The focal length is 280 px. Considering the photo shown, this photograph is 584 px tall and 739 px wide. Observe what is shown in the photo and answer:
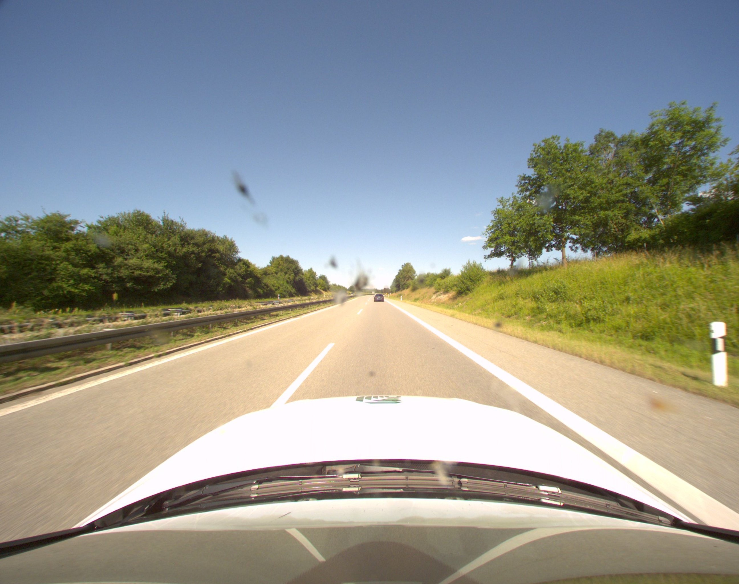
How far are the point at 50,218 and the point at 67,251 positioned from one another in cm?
254

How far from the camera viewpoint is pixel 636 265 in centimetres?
1330

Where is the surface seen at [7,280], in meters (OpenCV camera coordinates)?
(-23.39, -0.60, 17.62)

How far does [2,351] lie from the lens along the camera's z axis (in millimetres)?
4426

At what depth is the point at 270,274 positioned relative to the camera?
6903cm

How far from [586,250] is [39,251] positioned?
151 ft

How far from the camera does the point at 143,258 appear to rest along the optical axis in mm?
25769

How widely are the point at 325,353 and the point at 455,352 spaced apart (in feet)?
10.7

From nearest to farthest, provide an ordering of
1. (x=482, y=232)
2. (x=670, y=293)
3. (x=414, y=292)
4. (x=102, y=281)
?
(x=670, y=293) < (x=102, y=281) < (x=482, y=232) < (x=414, y=292)

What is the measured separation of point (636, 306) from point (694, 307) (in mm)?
2977

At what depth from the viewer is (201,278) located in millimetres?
36243

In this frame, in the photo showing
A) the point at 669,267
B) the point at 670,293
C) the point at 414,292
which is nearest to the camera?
the point at 670,293

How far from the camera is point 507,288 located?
24.0m

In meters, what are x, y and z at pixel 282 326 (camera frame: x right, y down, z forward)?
(-4.37, 1.69, 13.12)

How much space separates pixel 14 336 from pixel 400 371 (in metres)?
7.10

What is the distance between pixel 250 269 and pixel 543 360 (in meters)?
51.2

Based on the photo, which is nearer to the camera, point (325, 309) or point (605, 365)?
point (605, 365)

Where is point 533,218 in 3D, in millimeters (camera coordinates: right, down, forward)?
(11900, -5287, 20662)

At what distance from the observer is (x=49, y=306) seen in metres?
19.1

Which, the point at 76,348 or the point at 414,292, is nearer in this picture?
the point at 76,348

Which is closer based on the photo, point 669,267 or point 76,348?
point 76,348

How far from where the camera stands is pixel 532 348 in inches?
284

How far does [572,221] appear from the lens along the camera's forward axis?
22.2 meters
